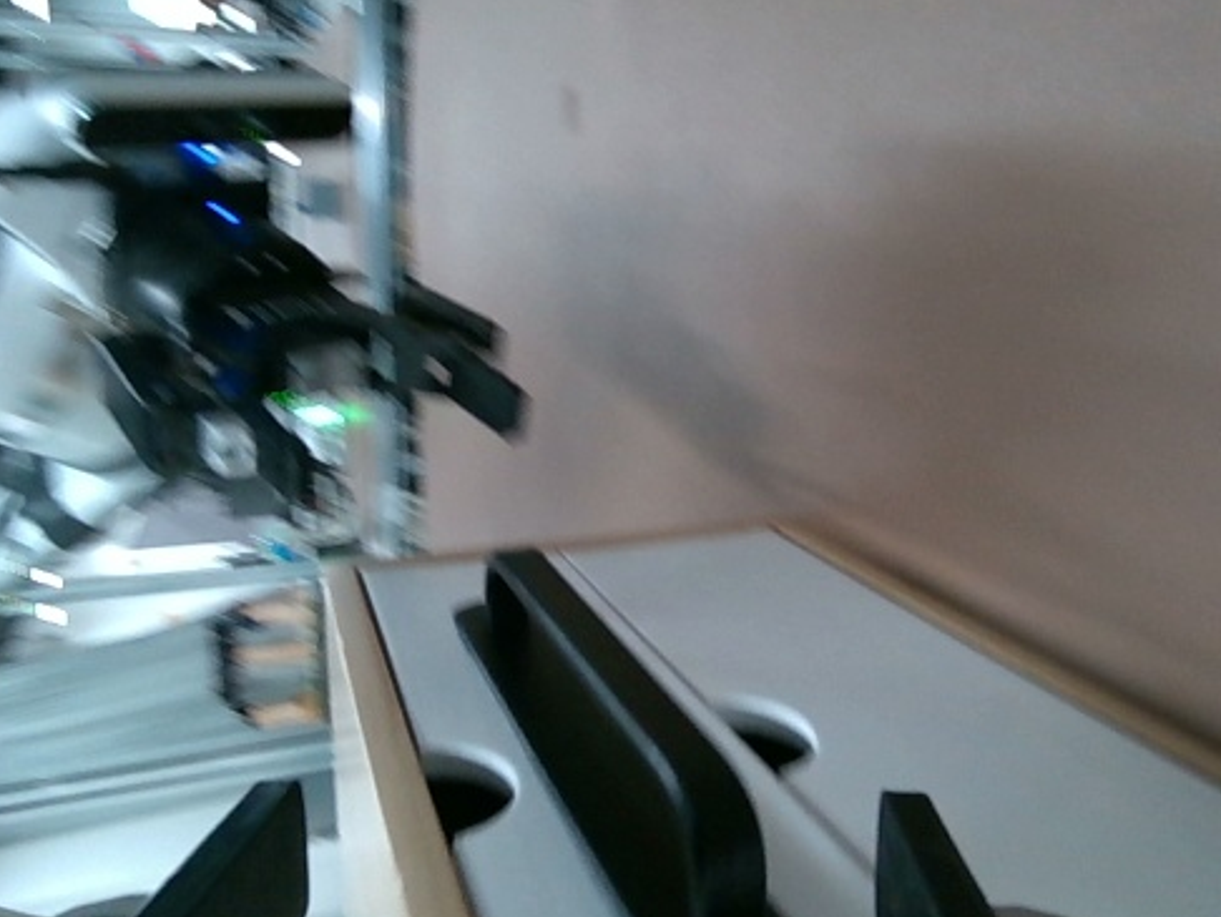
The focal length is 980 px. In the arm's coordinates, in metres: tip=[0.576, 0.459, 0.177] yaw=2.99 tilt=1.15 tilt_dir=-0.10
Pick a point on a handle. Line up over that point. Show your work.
Handle: pixel (634, 792)
Where the gripper would land: (675, 791)
Offset right in the picture ≈ -0.019 m
Offset up in the picture ≈ -0.009 m
Picture right, in the arm's axes = (cos(yaw), sin(yaw)) = (cos(2.99), sin(2.99)) = (-0.989, 0.151)
Picture up, in the arm's axes = (-sin(yaw), cos(yaw)) = (-0.151, -0.989)
Move = offset right × picture right + offset up × picture up = -0.019 × (-0.989, 0.151) + (-0.009) × (-0.151, -0.989) = (0.020, 0.006) m
Goal = tip + move = (0.576, 0.459) + (0.020, 0.006) = (0.596, 0.465) m
Distance to move = √(0.020² + 0.006²) = 0.021 m
Lined up already (within 0.02 m)? 0.021 ≥ 0.02, so no
